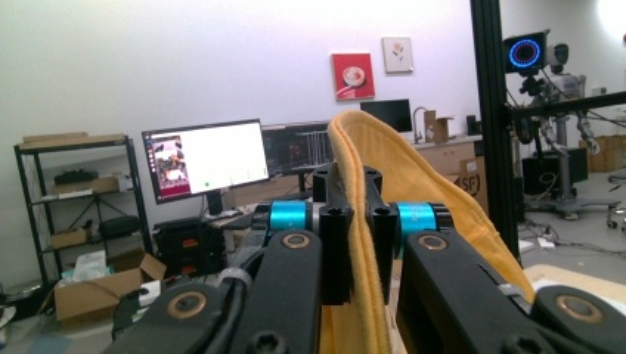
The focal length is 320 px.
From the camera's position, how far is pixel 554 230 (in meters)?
2.843

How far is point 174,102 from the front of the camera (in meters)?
2.886

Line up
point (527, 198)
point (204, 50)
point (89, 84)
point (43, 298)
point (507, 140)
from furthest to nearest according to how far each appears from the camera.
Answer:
point (527, 198)
point (204, 50)
point (89, 84)
point (43, 298)
point (507, 140)

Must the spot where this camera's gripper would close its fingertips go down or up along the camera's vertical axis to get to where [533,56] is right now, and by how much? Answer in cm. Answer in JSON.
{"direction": "up", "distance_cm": 43.8}

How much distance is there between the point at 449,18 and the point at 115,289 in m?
4.493

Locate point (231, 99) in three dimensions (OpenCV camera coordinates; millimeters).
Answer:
(-772, -731, 3066)

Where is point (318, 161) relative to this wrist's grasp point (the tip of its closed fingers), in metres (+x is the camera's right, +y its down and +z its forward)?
(0.031, -0.095, 1.895)

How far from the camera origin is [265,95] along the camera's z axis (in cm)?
318.6

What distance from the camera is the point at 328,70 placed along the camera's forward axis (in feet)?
11.264

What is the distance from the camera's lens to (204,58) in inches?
116.59

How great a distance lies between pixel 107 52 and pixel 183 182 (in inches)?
72.84

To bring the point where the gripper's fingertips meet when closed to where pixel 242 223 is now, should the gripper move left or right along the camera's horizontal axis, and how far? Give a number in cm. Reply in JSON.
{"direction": "left", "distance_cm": 32.8}

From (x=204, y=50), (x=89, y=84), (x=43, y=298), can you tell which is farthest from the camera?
(x=204, y=50)

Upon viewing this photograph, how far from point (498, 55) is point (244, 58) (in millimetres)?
2376

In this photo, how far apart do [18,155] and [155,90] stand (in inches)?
43.01

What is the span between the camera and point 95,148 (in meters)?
2.688

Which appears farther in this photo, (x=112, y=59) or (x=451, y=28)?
(x=451, y=28)

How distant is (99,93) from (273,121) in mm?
1519

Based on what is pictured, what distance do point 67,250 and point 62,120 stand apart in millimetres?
1048

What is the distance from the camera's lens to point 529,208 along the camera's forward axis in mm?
3540

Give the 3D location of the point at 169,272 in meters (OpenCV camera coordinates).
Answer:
(-1.144, 0.776, 2.555)

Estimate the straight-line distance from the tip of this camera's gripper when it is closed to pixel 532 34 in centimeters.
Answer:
137.8

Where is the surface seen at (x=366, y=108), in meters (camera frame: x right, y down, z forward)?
(0.614, -0.747, 3.552)

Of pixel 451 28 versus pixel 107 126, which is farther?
pixel 451 28

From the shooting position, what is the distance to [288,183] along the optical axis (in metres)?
2.630

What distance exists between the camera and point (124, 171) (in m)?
2.763

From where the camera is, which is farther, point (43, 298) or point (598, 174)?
point (598, 174)
